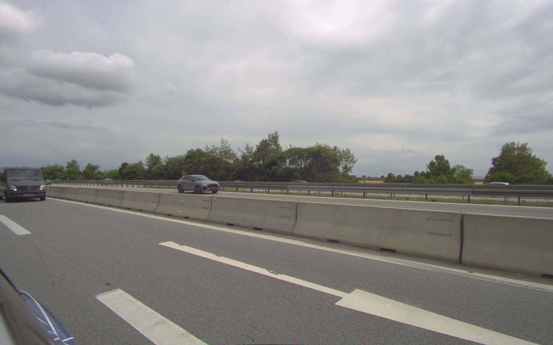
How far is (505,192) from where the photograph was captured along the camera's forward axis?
13808mm

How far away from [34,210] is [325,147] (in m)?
49.6

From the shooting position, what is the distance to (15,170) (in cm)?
1988

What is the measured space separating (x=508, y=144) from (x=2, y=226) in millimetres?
73510

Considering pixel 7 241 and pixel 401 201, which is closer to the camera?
pixel 7 241

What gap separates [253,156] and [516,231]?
62438 mm

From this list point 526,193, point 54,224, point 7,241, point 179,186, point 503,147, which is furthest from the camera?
point 503,147

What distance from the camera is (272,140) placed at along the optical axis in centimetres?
6477

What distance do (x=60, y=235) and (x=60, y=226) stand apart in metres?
1.76

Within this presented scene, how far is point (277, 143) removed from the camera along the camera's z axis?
216 feet

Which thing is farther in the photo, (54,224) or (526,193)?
(526,193)

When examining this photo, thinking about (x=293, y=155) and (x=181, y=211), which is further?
(x=293, y=155)

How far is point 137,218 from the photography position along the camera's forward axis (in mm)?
10144

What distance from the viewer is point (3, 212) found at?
13.0 meters

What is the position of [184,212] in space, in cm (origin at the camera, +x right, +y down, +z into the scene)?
(-316, 142, 1033)

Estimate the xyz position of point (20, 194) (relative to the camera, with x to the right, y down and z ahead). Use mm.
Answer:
(-16618, 1477, 18983)

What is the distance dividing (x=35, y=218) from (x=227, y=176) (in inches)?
2373

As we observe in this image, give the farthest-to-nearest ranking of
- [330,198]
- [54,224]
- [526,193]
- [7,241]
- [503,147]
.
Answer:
[503,147]
[330,198]
[526,193]
[54,224]
[7,241]

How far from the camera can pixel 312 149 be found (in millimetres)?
55737

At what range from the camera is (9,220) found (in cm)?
1028

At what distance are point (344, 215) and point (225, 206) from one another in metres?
4.00

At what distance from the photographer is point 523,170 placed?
52.3m

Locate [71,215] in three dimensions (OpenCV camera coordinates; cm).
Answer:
(-799, 170, 1144)
